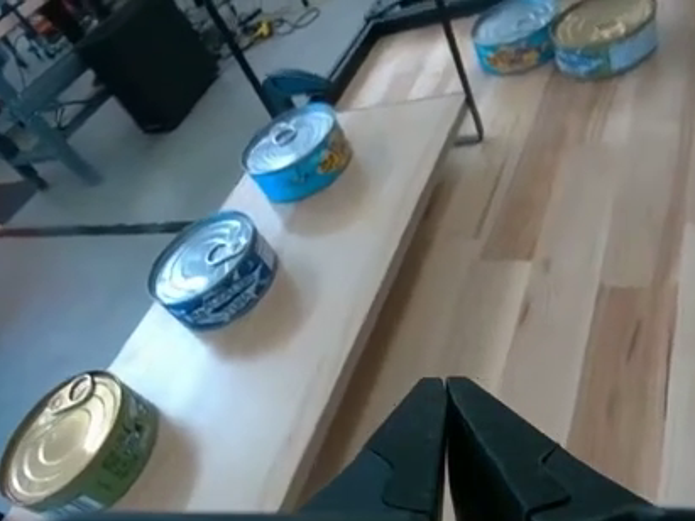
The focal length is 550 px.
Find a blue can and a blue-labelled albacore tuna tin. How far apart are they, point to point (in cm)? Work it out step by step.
Blue can: pixel (509, 32), depth ≈ 50.2 cm
Blue-labelled albacore tuna tin: pixel (213, 271), depth ≈ 36.1 cm
Gap across the image ≈ 32.1 cm
Depth gap = 50.2 - 36.1 = 14.1 cm
Distance = √(gap across the image² + depth gap²) = √(32.1² + 14.1²) = 35.1 cm
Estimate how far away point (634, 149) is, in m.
0.39
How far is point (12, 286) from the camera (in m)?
2.77
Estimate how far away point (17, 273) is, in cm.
283.9
